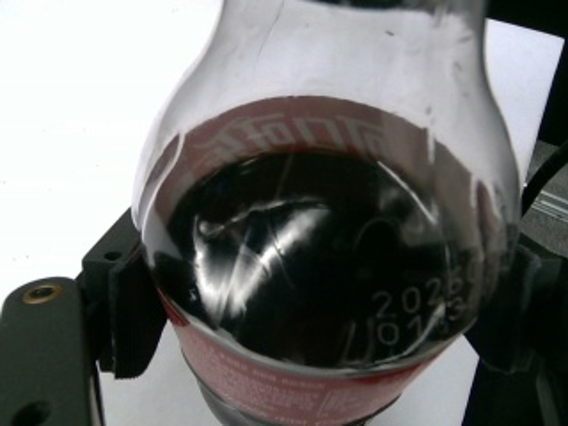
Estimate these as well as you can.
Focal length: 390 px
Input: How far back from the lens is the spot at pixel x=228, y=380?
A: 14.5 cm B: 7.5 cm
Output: B
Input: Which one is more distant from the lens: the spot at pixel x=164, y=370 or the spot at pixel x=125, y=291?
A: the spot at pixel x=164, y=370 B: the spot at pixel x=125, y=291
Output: A
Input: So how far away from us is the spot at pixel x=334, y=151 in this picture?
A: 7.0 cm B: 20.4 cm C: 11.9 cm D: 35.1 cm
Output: A
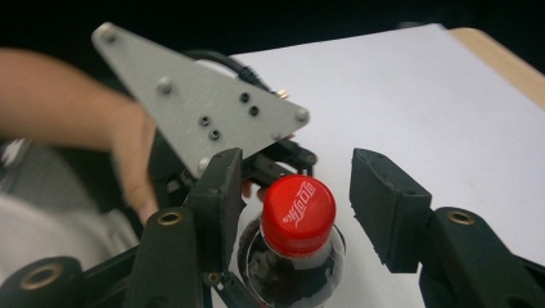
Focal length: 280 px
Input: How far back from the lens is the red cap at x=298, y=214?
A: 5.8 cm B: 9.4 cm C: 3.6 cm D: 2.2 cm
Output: B
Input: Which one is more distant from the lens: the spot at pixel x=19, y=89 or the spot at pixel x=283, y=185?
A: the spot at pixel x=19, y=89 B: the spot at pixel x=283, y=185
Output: A
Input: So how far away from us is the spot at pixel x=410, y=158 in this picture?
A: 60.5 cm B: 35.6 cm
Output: B
